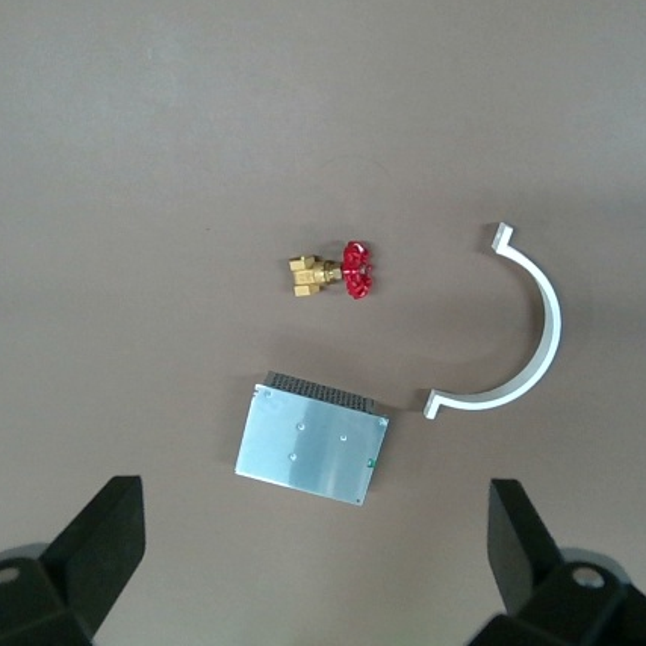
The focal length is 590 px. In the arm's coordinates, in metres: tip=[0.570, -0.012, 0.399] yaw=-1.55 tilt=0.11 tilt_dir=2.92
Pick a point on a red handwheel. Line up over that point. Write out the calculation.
Red handwheel: pixel (356, 268)
Where the gripper would land: (351, 282)
Offset right in the image ≈ 0.004 m
Offset up in the image ≈ 0.012 m
Image right, in the arm's axes = (cos(yaw), sin(yaw)) = (cos(-1.55), sin(-1.55)) = (0.021, -1.000)
Image up, in the arm's axes = (-sin(yaw), cos(yaw)) = (1.000, 0.021)
Move = offset right * image right + offset up * image up = 0.004 * (0.021, -1.000) + 0.012 * (1.000, 0.021) = (0.012, -0.004) m
Goal = tip + move = (0.570, -0.012) + (0.012, -0.004) = (0.582, -0.016) m
Length of the move = sqrt(0.012^2 + (-0.004)^2) = 0.013 m
Already lined up (within 0.02 m)? 0.013 < 0.02, so yes
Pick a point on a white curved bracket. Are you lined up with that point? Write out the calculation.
White curved bracket: pixel (474, 403)
Where the gripper would land: (351, 282)
Offset right in the image ≈ 0.115 m
Offset up in the image ≈ -0.124 m
Image right, in the arm's axes = (cos(yaw), sin(yaw)) = (cos(-1.55), sin(-1.55)) = (0.021, -1.000)
Image up, in the arm's axes = (-sin(yaw), cos(yaw)) = (1.000, 0.021)
Move = offset right * image right + offset up * image up = 0.115 * (0.021, -1.000) + (-0.124) * (1.000, 0.021) = (-0.122, -0.118) m
Goal = tip + move = (0.570, -0.012) + (-0.122, -0.118) = (0.448, -0.130) m
Length of the move = sqrt((-0.122)^2 + (-0.118)^2) = 0.170 m
Lined up (within 0.02 m)? 0.170 >= 0.02, so no
